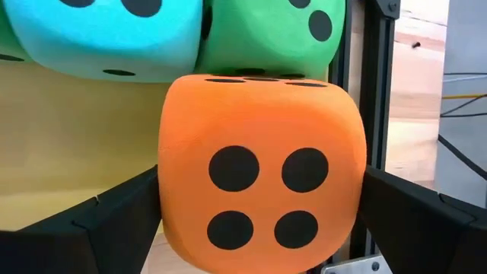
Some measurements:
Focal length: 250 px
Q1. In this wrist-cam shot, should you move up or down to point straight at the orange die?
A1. up

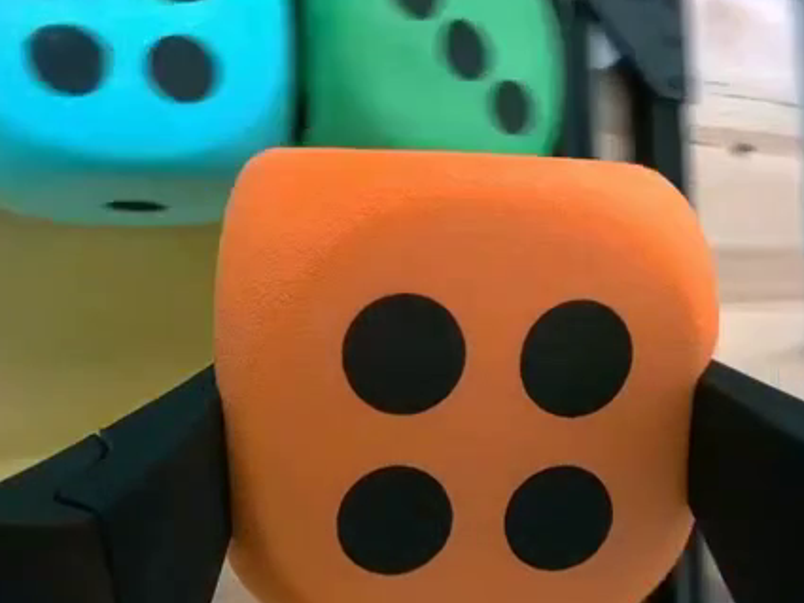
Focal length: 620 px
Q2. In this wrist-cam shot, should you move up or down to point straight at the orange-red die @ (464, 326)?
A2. up

